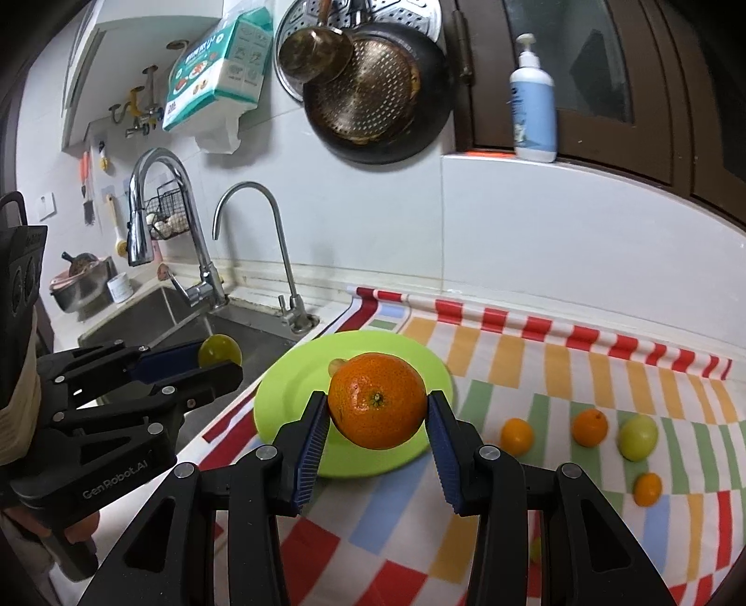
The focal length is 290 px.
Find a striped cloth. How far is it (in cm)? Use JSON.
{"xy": [384, 539], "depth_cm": 17.9}
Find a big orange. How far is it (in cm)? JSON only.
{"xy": [376, 394], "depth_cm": 10.4}
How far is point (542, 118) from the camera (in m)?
0.246
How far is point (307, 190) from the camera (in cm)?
45.1
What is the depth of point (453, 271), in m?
0.412
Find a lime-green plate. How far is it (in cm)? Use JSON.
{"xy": [299, 373], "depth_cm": 34.6}
